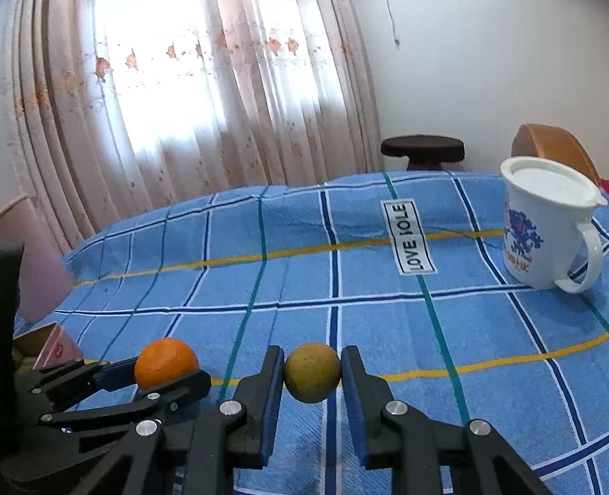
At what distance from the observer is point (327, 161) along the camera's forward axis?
1914 millimetres

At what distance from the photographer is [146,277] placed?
0.341 m

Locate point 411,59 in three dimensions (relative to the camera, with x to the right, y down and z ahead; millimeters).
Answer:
(847, -1573, 1803)

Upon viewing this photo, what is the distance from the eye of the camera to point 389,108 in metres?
2.137

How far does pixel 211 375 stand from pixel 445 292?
19.7 cm

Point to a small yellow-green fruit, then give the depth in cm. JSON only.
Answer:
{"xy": [312, 378], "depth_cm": 10.4}

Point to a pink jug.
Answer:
(40, 272)

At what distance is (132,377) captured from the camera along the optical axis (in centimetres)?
15.4

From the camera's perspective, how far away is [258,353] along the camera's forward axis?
194 mm

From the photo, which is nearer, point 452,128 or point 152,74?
point 152,74

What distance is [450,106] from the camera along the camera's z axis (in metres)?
1.813

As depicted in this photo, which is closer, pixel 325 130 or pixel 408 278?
pixel 408 278

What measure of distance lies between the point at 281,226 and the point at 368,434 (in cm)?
26.4

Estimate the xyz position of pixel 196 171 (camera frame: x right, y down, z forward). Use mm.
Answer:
(-496, -360, 1199)

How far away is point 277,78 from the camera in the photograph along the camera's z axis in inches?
55.70

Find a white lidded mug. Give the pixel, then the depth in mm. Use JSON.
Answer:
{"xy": [543, 227], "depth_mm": 158}

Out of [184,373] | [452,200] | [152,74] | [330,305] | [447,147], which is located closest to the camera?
[184,373]

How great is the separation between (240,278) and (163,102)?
3.758 ft

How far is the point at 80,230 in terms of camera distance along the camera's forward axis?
32.04 inches

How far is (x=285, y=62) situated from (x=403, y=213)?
1610mm
